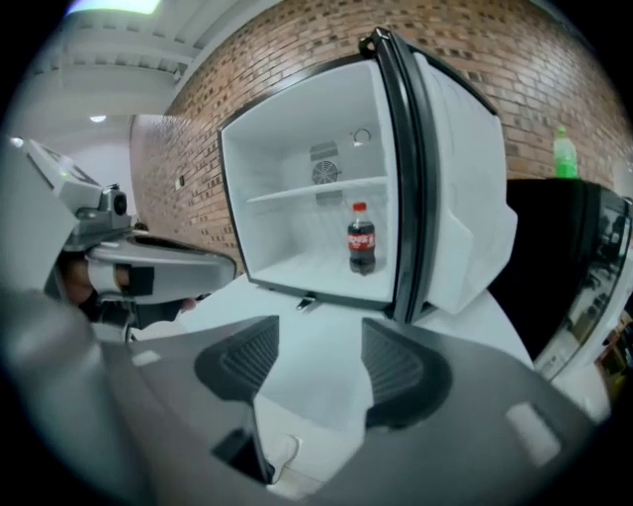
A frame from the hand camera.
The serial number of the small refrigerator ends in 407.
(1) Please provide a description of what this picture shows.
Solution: A wide-angle view from a gripper shows a small open refrigerator with a bottle of dark liquid inside, set against a brick wall, with a green bottle on a black appliance to the right and robotic equipment to the left.
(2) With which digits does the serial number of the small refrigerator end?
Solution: 407
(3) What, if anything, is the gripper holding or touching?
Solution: Nothing; the gripper is empty.
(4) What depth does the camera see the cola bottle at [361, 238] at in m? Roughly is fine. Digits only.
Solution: 0.30
